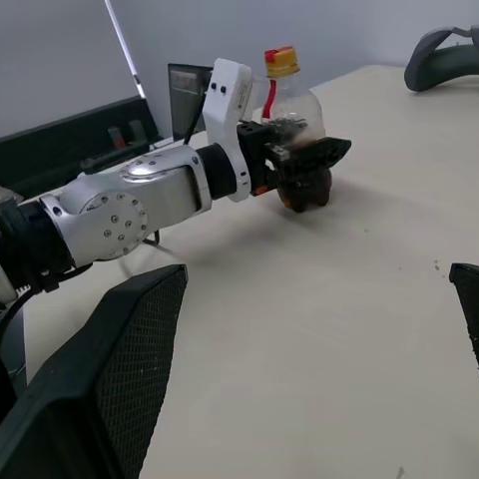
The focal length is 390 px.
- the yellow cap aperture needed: 1.1 inches.
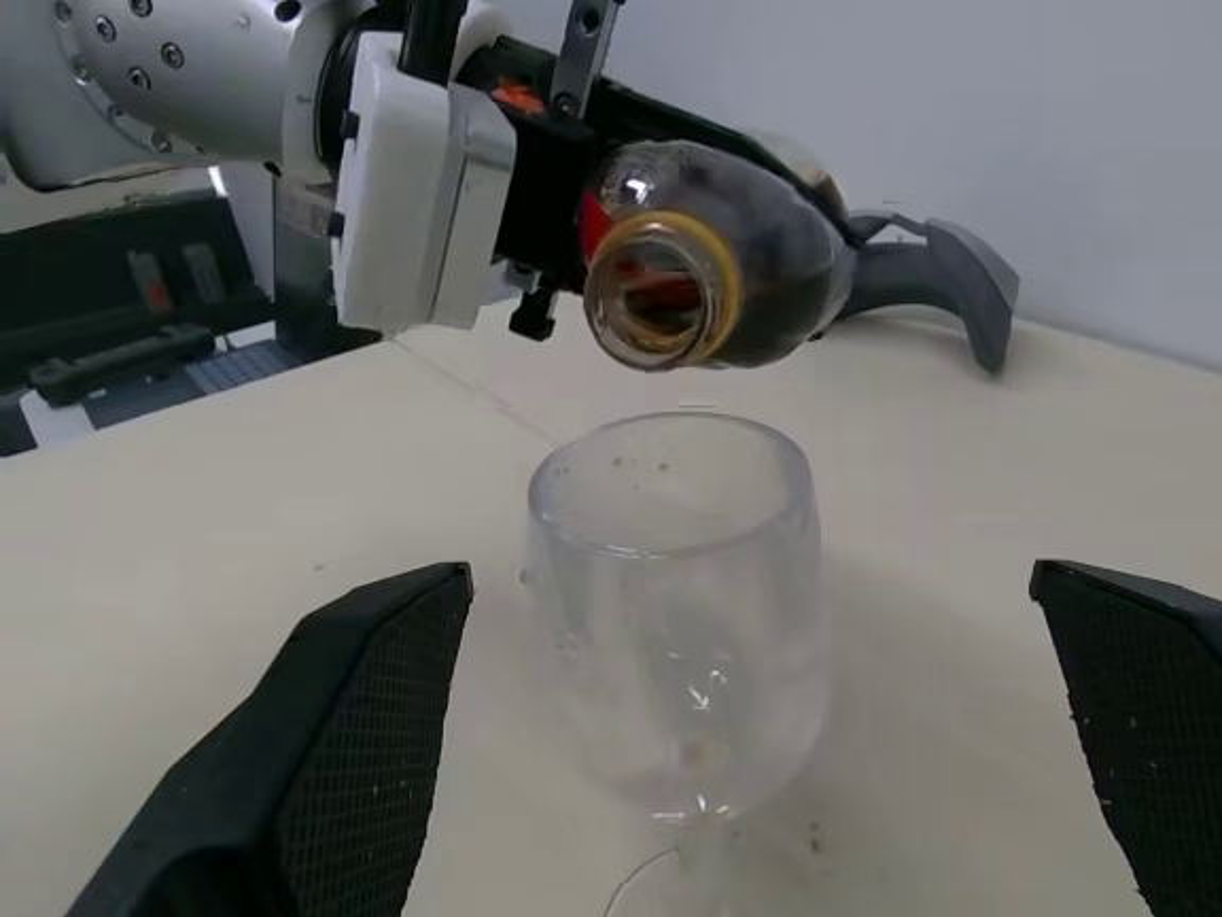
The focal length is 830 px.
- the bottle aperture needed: 1.8 inches.
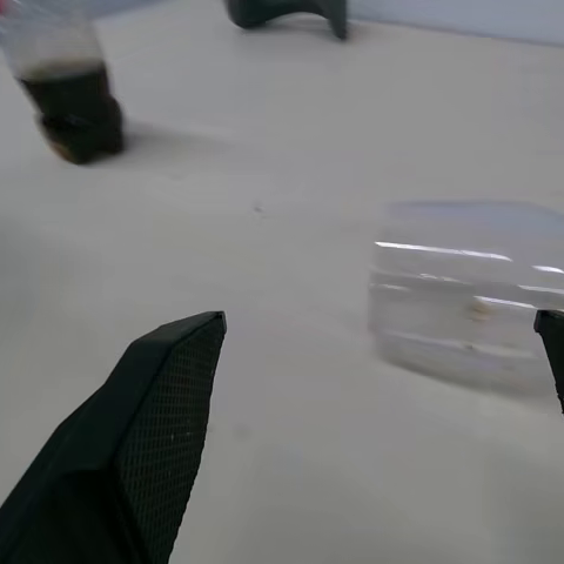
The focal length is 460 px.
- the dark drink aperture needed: 2.1 inches.
